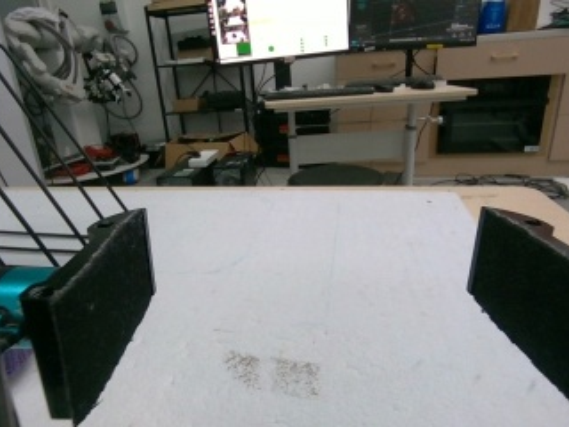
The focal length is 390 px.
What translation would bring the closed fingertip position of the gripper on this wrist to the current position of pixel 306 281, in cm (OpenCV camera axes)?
(1.1, 4.2, 16.3)

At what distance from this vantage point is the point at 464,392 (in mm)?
180

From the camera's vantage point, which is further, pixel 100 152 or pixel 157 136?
pixel 157 136

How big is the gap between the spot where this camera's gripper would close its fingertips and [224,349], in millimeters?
129

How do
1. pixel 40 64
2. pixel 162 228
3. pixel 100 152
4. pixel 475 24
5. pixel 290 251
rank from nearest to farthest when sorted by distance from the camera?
pixel 290 251 < pixel 162 228 < pixel 475 24 < pixel 40 64 < pixel 100 152

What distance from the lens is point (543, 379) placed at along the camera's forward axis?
0.609 ft

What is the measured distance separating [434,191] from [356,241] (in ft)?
0.52

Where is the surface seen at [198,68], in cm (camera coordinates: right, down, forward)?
(-74.1, -124.3, 327.9)

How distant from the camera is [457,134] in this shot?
2520 mm

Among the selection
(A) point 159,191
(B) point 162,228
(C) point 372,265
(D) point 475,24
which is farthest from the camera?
(D) point 475,24

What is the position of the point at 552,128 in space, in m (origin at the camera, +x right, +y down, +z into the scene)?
(1.611, -0.510, 2.370)

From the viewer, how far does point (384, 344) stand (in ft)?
0.70

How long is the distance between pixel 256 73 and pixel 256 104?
27.7 cm

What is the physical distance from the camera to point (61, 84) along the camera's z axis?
252.9cm

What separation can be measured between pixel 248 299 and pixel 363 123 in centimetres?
241.6

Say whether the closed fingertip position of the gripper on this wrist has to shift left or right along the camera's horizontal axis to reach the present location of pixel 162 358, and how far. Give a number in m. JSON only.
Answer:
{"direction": "left", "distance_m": 0.072}

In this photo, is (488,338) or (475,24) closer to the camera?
(488,338)

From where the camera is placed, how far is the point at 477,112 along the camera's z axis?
8.051ft

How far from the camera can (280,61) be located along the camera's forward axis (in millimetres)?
1752

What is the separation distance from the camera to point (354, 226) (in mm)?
359

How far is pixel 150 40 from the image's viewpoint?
9.551ft

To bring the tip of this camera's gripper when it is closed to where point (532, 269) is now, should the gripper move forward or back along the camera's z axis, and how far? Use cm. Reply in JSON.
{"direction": "back", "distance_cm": 3.0}

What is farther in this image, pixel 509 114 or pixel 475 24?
pixel 509 114

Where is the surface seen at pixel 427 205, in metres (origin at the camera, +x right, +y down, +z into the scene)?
(0.145, -0.008, 0.399)

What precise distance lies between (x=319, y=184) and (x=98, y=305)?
117.8 cm

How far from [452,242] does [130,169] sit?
2933mm

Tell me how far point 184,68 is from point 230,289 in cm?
341.2
